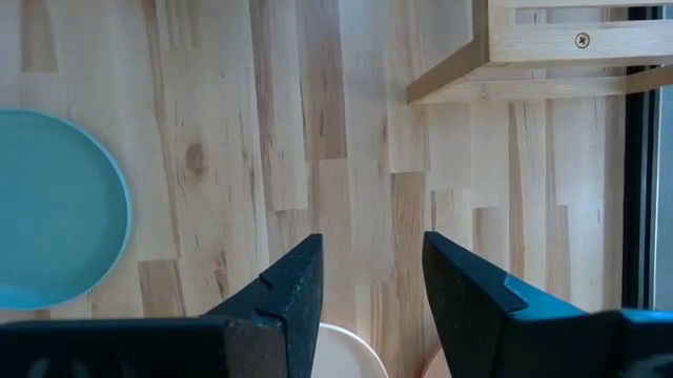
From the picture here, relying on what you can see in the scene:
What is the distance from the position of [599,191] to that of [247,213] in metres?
0.40

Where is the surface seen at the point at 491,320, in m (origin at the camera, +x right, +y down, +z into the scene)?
(0.029, 0.026, 0.066)

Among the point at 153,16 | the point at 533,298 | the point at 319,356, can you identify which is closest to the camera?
the point at 533,298

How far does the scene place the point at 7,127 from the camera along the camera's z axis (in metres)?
0.32

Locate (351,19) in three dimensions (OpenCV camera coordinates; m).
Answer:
(0.009, -0.172, 0.344)

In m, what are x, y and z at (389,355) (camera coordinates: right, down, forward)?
(0.053, 0.188, 0.383)

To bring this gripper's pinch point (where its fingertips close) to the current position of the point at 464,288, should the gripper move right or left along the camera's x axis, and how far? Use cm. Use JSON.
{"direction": "right", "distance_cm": 1.7}

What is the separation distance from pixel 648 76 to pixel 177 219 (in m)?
0.51

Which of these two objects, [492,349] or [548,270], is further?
[548,270]

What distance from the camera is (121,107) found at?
0.33 meters

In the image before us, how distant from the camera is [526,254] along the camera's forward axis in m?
0.39

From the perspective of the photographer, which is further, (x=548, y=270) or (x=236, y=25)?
(x=548, y=270)

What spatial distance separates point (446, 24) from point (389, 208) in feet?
0.66

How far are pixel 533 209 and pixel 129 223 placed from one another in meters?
0.43

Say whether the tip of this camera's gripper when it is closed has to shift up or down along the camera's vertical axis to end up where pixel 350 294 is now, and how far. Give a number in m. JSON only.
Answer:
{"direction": "down", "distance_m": 0.097}

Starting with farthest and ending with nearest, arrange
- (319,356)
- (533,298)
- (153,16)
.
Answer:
(319,356), (153,16), (533,298)

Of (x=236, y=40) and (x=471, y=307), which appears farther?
(x=236, y=40)

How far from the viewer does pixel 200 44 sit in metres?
0.33

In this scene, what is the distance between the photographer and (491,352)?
0.217 feet

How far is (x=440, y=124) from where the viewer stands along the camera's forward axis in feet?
1.19

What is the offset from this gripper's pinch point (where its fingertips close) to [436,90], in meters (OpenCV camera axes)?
(0.067, -0.100, 0.172)

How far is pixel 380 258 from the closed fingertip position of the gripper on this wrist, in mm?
269

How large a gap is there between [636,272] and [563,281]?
8.5 cm

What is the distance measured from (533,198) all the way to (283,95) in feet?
0.98

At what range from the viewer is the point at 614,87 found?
37.4 centimetres

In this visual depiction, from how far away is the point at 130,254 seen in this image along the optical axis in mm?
343

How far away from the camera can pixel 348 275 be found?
0.37 m
